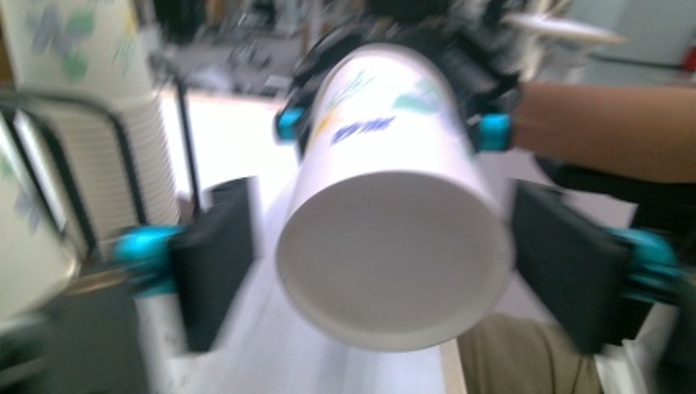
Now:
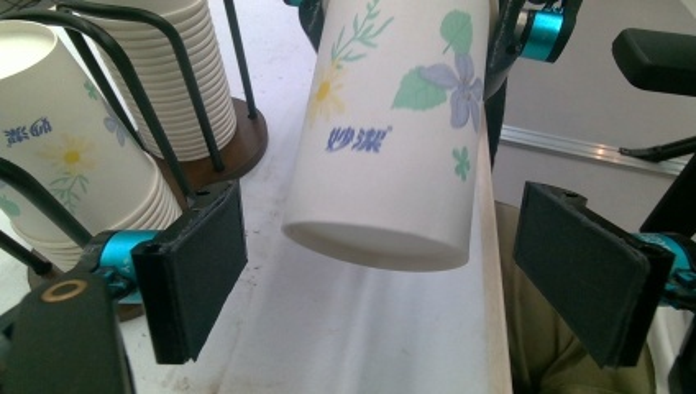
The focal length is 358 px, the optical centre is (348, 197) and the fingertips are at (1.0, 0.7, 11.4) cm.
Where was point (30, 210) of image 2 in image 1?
out of view
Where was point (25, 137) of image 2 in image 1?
out of view
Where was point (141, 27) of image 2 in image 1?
[89, 120]
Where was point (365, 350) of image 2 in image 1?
out of view
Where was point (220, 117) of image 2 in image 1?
[162, 214]
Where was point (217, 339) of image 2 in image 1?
out of view
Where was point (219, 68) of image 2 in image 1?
[166, 167]
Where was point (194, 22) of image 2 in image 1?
[144, 118]
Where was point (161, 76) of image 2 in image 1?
[101, 169]
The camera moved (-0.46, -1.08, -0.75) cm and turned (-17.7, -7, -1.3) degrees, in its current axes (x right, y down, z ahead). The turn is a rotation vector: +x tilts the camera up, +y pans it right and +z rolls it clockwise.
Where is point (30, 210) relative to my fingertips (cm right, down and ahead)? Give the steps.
Same point in image 1: out of view, so can't triangulate
Estimated depth ≈ 15.5 cm
Right of the camera = (x - centre x) × depth / focal length = (30 - 348) × 15.5 / 358 = -13.8 cm
Down from the camera = (y - centre y) × depth / focal length = (210 - 197) × 15.5 / 358 = 0.6 cm
From the fingertips = (right, down, depth) - fingertips = (-13.8, 0.6, 15.5) - (1.0, 0.7, 11.4) = (-14.8, -0.1, 4.1) cm
Between the fingers? no
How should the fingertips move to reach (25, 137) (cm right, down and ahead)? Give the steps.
Same point in image 1: out of view, so can't triangulate
Estimated depth ≈ 13.4 cm
Right of the camera = (x - centre x) × depth / focal length = (25 - 348) × 13.4 / 358 = -12.1 cm
Down from the camera = (y - centre y) × depth / focal length = (137 - 197) × 13.4 / 358 = -2.2 cm
From the fingertips = (right, down, depth) - fingertips = (-12.1, -2.2, 13.4) - (1.0, 0.7, 11.4) = (-13.1, -2.9, 2.0) cm
Between the fingers? no
